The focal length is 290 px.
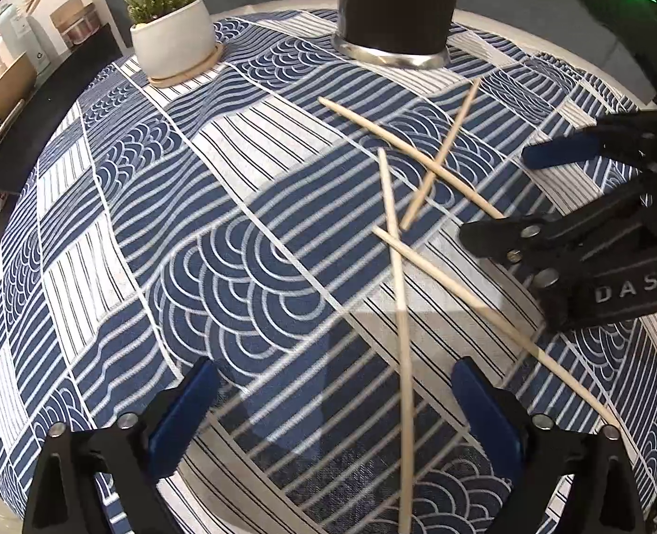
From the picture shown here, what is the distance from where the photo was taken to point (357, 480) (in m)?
0.09

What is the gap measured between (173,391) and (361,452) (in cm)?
7.5

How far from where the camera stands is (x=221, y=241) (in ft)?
0.44

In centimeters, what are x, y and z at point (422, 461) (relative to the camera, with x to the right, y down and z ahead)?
(3.9, 7.9, 9.5)

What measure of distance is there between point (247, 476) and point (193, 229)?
0.12m

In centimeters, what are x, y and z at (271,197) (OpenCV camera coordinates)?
(-2.9, -3.6, 14.5)

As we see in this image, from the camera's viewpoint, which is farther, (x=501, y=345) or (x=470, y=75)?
(x=470, y=75)

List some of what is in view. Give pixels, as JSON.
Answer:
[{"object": "black cup", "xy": [395, 15]}, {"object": "white pot", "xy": [174, 38]}]

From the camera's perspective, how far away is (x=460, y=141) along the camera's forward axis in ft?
0.53

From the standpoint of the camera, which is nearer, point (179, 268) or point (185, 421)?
point (185, 421)

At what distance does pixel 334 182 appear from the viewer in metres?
0.15

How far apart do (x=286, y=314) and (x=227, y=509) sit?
9.4 cm

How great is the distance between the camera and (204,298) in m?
0.12

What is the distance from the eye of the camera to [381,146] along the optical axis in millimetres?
159

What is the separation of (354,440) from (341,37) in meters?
0.30

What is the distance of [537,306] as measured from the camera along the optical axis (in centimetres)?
11.9

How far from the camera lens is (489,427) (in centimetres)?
7.1
